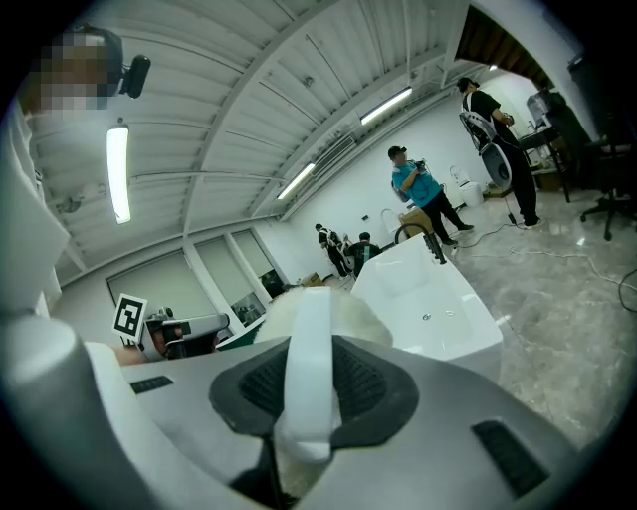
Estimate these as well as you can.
The estimated depth of the tub at [431, 298] from the camera is 3.7 ft.
The difference in camera distance, the surface at [179, 237] minus the surface at [441, 231], is 1.4 ft.
The surface at [271, 229] appears at a camera distance of 13.5 ft.
The surface at [339, 204] appears at a camera distance of 13.1 ft.
From the viewpoint of this photo, the surface at [274, 197] is 11.5 ft away.
The range from the camera to the surface at [213, 208] is 8.3 ft.
In camera coordinates, the surface at [315, 137] has a depth of 7.3 ft.
